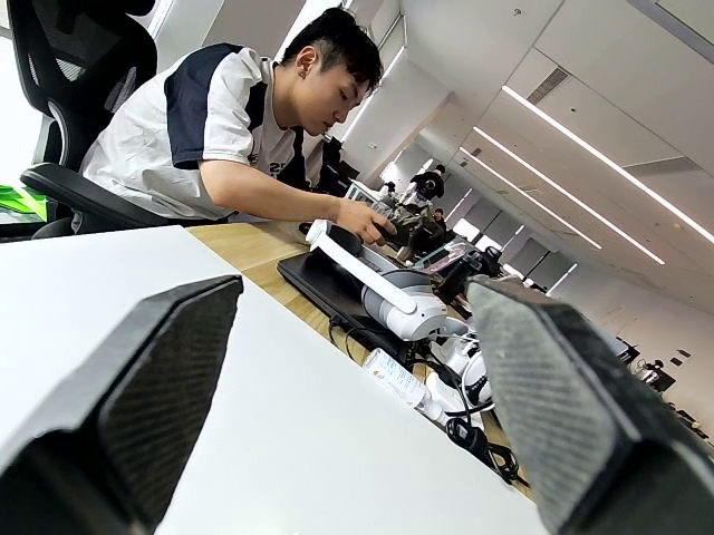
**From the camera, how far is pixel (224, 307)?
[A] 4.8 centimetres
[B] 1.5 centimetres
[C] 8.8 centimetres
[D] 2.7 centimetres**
C

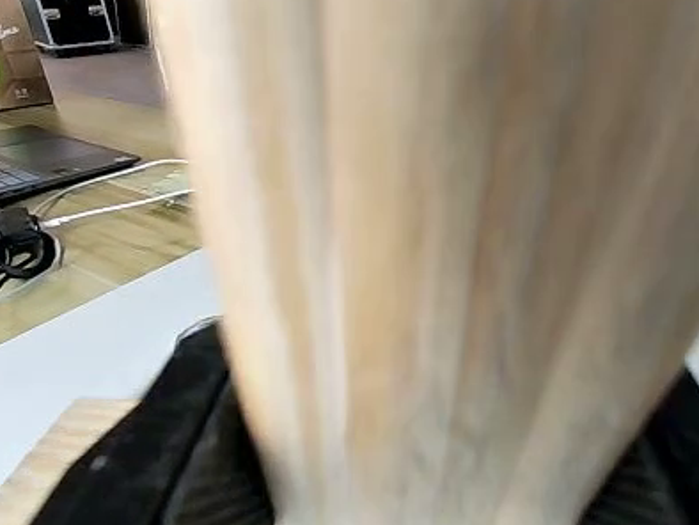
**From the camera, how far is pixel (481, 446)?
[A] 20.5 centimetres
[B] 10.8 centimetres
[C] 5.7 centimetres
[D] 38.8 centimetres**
C

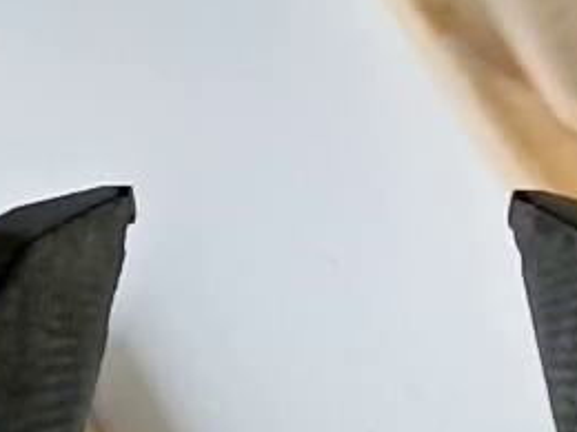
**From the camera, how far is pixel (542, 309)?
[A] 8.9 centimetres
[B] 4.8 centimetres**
A

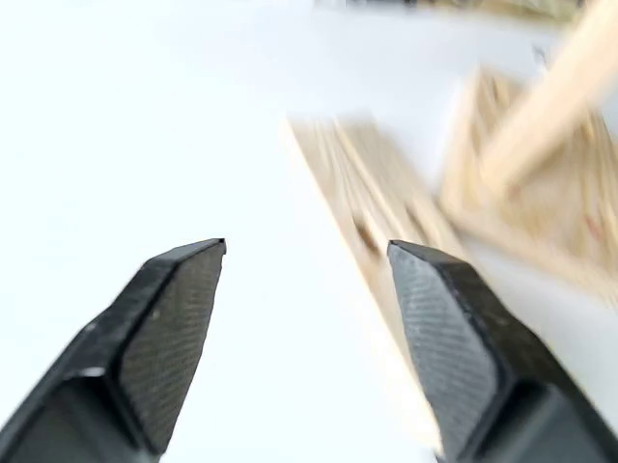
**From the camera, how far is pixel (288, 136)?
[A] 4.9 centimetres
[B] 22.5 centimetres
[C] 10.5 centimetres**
B

